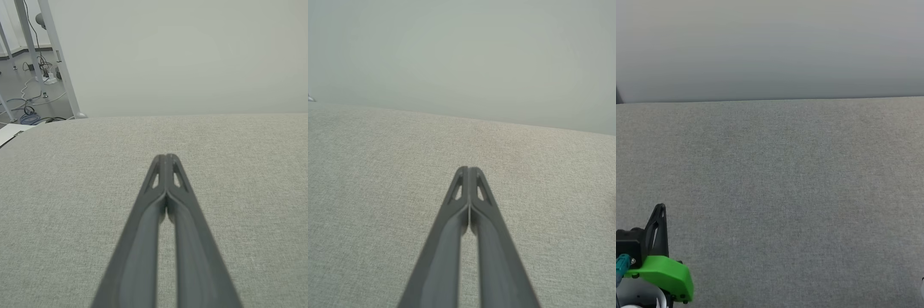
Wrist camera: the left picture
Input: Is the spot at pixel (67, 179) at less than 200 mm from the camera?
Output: no
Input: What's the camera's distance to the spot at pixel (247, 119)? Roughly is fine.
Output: Seen from the camera, the spot at pixel (247, 119) lies at a depth of 428 mm.
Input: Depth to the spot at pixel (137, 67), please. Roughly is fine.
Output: Measured from the camera, the spot at pixel (137, 67) is 623 mm away.
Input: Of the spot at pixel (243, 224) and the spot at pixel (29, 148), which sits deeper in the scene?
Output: Comparing the spot at pixel (29, 148) and the spot at pixel (243, 224), the more distant object is the spot at pixel (29, 148).
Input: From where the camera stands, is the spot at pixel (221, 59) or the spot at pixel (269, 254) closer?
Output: Looking at the spot at pixel (221, 59) and the spot at pixel (269, 254), what sits nearer the lens is the spot at pixel (269, 254).
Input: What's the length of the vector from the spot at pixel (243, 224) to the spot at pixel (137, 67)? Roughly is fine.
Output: The distance from the spot at pixel (243, 224) to the spot at pixel (137, 67) is 539 mm.
